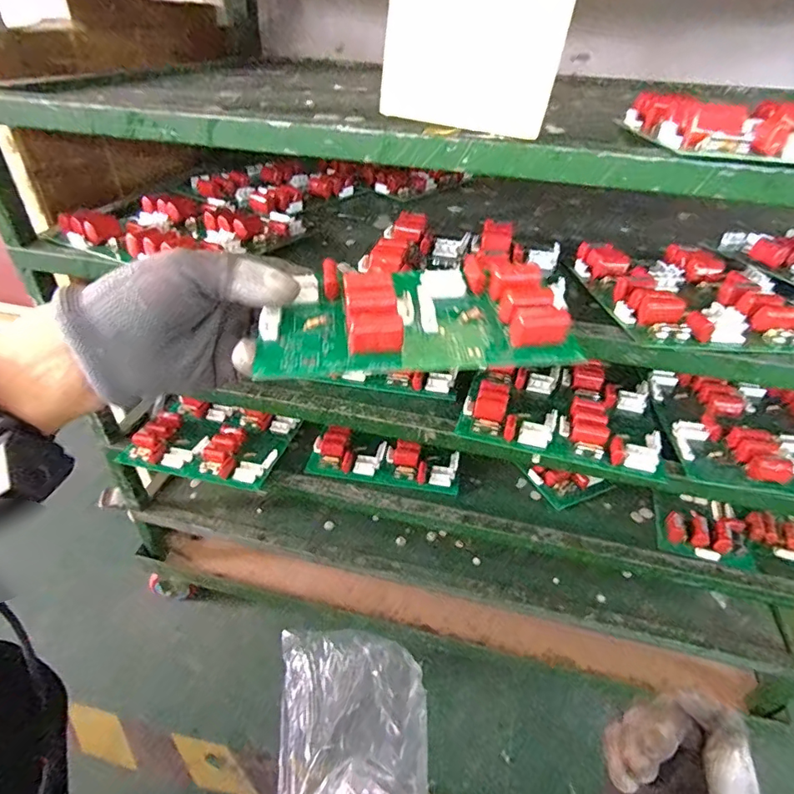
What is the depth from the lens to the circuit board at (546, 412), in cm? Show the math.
Opposite edges: (467, 391), (662, 442)
True size across the line of sight ≈ 19.5 cm
Size in the image = √((662 - 467)² + (442 - 391)²) = 202 px
Focal length ≈ 480 px
Depth = focal length × true size / size in the image = 480 × 19.5 / 202 = 46.3 cm
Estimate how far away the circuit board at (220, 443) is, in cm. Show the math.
Opposite edges: (133, 431), (284, 453)
True size across the line of sight ≈ 18.5 cm
Size in the image = √((284 - 133)² + (453 - 431)²) = 153 px
Depth = focal length × true size / size in the image = 480 × 18.5 / 153 = 58.0 cm
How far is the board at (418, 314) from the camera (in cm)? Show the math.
Opposite edges: (257, 332), (570, 316)
True size across the line of sight ≈ 17.7 cm
Size in the image = √((570 - 257)² + (332 - 316)²) = 313 px
Depth = focal length × true size / size in the image = 480 × 17.7 / 313 = 27.1 cm
